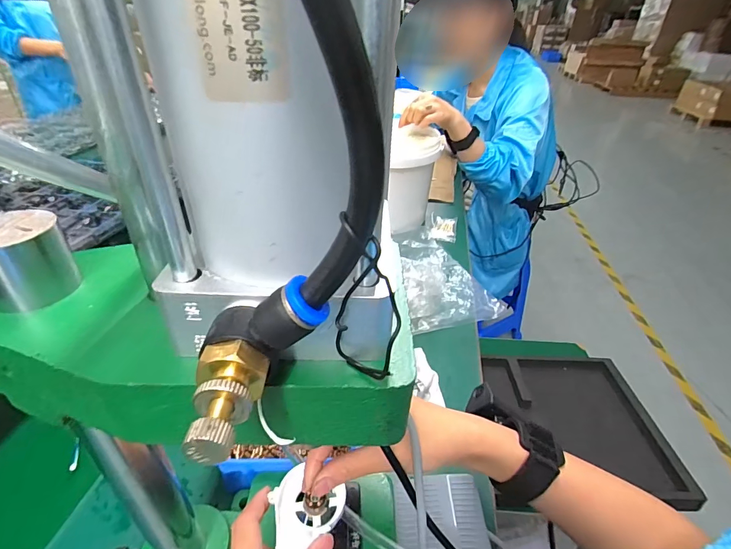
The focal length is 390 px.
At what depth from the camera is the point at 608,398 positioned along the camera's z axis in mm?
738

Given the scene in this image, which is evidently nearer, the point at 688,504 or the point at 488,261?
the point at 688,504

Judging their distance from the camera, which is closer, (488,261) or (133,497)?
(133,497)

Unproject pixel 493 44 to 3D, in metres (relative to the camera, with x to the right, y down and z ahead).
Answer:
(0.319, -0.574, 0.961)

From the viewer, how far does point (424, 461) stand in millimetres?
256

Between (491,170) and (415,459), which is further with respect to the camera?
(491,170)

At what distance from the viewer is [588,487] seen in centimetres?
27.3

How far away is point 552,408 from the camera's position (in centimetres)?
82.2

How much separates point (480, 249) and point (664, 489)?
0.777 meters

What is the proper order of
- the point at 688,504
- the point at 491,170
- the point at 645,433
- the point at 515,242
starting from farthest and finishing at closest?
the point at 515,242
the point at 491,170
the point at 645,433
the point at 688,504

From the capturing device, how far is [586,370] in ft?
2.646

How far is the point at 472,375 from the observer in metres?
0.516

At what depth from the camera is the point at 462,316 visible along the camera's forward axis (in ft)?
1.999

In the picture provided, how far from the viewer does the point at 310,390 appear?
0.403 ft

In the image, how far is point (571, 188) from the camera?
1.313 meters

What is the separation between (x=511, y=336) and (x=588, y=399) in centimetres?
81.6

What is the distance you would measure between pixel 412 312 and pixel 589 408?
1.477 feet

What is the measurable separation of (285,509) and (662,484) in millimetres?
675

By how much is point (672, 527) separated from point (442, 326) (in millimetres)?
353

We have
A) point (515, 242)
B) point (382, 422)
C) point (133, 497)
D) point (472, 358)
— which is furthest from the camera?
point (515, 242)

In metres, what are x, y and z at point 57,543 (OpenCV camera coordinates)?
(-0.264, 0.230, 0.331)

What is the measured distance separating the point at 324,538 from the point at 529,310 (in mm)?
2164

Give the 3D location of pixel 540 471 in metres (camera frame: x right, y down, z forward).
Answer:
(0.121, 0.136, 0.266)
